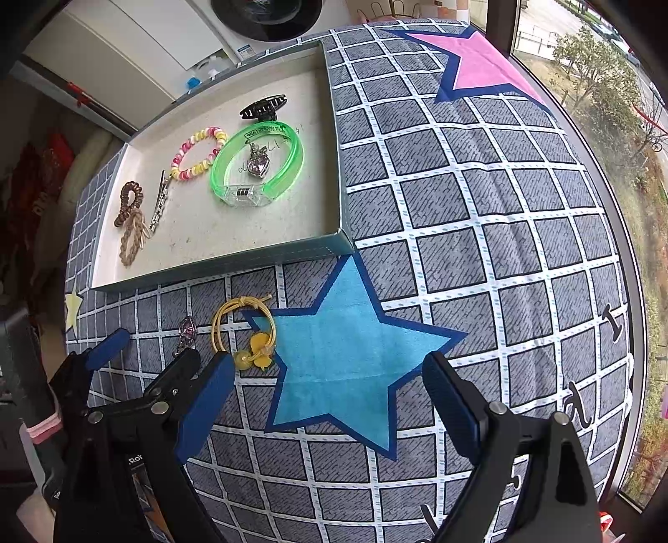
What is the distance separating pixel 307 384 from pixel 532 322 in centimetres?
14.5

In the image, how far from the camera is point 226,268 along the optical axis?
0.543 ft

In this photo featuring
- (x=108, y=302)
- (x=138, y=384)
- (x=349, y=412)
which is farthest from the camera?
(x=108, y=302)

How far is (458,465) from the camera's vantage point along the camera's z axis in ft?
0.378

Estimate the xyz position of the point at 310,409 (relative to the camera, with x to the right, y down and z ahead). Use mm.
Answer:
(-10, 78, 148)

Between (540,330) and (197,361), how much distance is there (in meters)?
0.227

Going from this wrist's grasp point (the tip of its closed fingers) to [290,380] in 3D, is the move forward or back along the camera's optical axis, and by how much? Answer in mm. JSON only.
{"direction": "forward", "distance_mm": 25}

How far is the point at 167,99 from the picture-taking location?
728 mm

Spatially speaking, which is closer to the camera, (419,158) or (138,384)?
(419,158)

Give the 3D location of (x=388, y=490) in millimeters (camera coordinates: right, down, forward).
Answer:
(40, 134, 124)

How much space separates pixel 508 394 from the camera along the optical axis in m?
0.115

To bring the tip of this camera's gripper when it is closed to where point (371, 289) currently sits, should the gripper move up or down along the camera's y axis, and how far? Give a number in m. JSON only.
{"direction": "up", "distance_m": 0.034}

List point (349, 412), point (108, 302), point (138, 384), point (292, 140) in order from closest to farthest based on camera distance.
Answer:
1. point (349, 412)
2. point (292, 140)
3. point (138, 384)
4. point (108, 302)

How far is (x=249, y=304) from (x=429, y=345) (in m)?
0.114

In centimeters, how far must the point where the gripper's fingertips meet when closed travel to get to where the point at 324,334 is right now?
2.5

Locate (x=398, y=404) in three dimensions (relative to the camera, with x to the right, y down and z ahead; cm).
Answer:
(4.2, 6.9, 13.4)

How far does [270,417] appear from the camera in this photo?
15.5 cm

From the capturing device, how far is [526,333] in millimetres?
117

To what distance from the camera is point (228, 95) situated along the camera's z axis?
0.213 metres

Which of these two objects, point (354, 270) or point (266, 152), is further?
point (266, 152)

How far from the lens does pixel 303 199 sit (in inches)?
6.59

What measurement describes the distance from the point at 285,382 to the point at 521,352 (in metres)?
0.148

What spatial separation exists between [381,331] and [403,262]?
42mm

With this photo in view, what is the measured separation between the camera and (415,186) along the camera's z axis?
0.149 m

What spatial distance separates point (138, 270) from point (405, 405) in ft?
0.876

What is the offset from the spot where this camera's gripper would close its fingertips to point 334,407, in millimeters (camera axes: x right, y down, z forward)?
(3, 38, 15)

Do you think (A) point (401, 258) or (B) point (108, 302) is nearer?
(A) point (401, 258)
